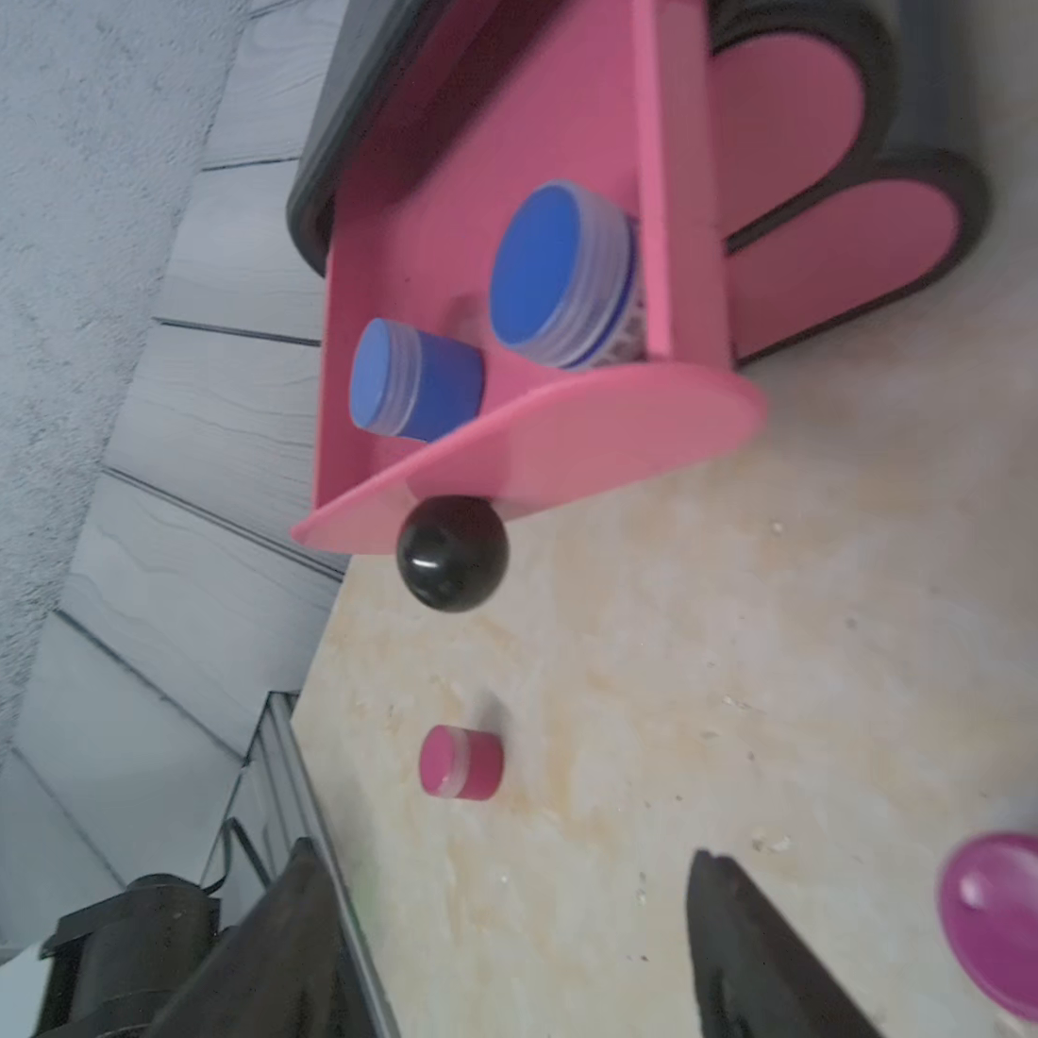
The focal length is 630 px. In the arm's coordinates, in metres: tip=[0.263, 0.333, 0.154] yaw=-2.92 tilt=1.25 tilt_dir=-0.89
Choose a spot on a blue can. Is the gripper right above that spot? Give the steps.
Blue can: pixel (422, 375)
Where the gripper would land: (944, 899)
Offset right in the image ~ -0.036 m
Offset up in the image ~ 0.114 m
Image right, in the arm's axes = (cos(yaw), sin(yaw)) = (cos(-2.92), sin(-2.92)) = (-0.976, -0.220)
Image up, in the arm's axes = (-sin(yaw), cos(yaw)) = (0.220, -0.976)
Move = offset right * image right + offset up * image up = -0.036 * (-0.976, -0.220) + 0.114 * (0.220, -0.976) = (0.060, -0.103) m
Goal = tip + move = (0.263, 0.333) + (0.060, -0.103) = (0.323, 0.230) m
Distance to move = sqrt(0.060**2 + (-0.103)**2) = 0.119 m
Lined up (within 0.02 m)? 0.119 >= 0.02, so no
